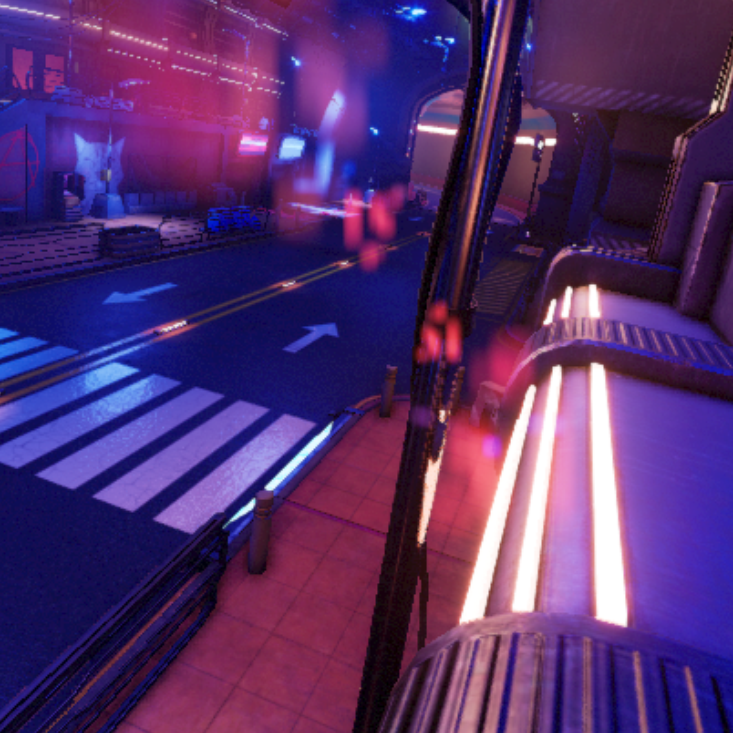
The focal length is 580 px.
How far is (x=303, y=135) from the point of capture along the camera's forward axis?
4195 cm

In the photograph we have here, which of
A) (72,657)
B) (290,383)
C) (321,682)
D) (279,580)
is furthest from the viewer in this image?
(290,383)

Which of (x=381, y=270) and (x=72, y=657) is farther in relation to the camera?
(x=381, y=270)

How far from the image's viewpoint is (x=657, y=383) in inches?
81.6

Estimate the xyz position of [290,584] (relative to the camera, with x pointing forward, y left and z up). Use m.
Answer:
(7.66, 0.88, -2.58)

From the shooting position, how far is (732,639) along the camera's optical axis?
38.7 inches

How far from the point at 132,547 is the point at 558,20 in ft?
52.1

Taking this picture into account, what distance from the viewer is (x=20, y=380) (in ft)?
39.2

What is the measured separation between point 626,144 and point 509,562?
739 inches

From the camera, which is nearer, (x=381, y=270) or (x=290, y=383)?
(x=290, y=383)

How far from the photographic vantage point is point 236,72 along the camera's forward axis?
40.6m

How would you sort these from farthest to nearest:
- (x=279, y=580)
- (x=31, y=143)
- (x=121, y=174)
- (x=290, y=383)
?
1. (x=121, y=174)
2. (x=31, y=143)
3. (x=290, y=383)
4. (x=279, y=580)

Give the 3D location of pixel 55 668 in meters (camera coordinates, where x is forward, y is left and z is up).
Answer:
(4.83, 2.25, -2.16)

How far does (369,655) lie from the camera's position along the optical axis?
155cm

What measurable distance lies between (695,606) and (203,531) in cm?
590

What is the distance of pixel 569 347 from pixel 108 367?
40.8 ft

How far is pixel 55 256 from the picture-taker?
1956 cm

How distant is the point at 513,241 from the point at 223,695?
38.4 metres

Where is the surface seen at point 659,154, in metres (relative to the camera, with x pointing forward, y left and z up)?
(16.45, -8.95, 6.51)

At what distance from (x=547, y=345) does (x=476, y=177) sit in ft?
4.14

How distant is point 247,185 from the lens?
38.5m

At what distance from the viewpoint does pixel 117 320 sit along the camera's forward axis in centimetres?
1559

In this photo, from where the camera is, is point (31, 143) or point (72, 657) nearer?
point (72, 657)
